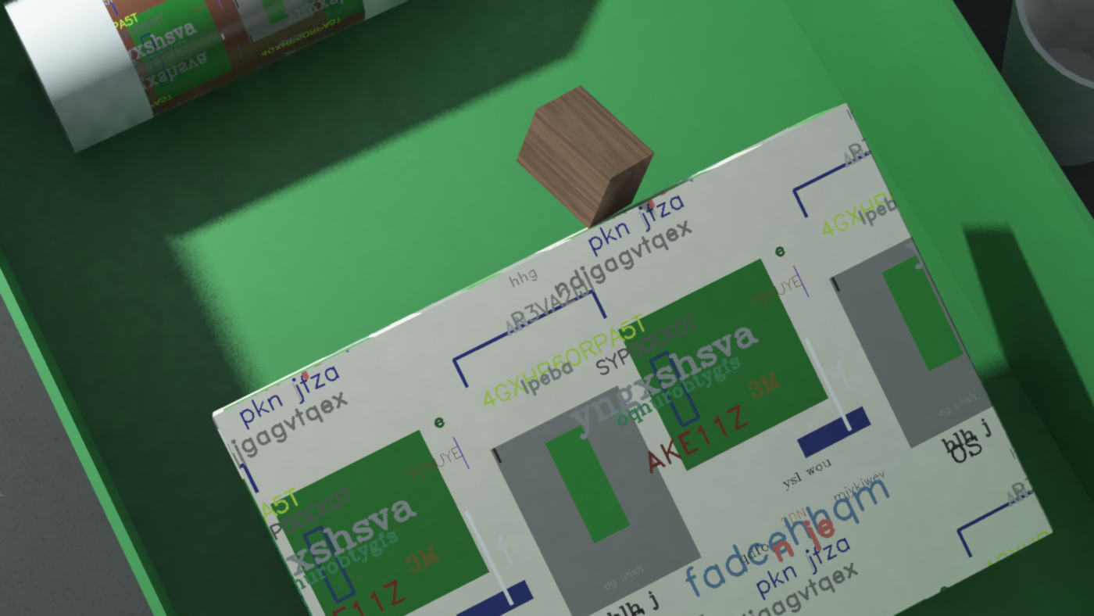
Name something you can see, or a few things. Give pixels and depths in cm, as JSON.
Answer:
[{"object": "box", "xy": [656, 420], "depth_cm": 98.5}]

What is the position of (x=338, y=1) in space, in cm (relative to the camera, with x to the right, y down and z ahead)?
(-9.7, -14.2, 111.1)

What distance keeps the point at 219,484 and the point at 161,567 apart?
0.046 meters

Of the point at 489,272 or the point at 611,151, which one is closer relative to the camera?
the point at 611,151

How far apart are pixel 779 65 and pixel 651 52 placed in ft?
0.205

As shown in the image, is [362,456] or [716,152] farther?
[716,152]

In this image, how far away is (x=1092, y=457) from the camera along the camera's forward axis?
3.498ft

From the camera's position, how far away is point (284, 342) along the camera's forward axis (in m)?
1.110

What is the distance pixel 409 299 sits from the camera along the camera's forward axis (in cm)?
111.8

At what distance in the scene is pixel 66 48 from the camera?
3.533 ft

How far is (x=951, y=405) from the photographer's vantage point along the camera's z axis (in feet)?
3.288

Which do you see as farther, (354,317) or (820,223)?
(354,317)

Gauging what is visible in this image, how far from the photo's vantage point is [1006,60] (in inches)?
43.54

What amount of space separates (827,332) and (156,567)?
0.321m

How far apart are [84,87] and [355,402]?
0.222m

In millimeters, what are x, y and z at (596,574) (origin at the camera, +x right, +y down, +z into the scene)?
(20, 110, 981)

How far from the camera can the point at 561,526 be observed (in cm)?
97.9

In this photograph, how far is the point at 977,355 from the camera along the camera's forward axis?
1.114 meters
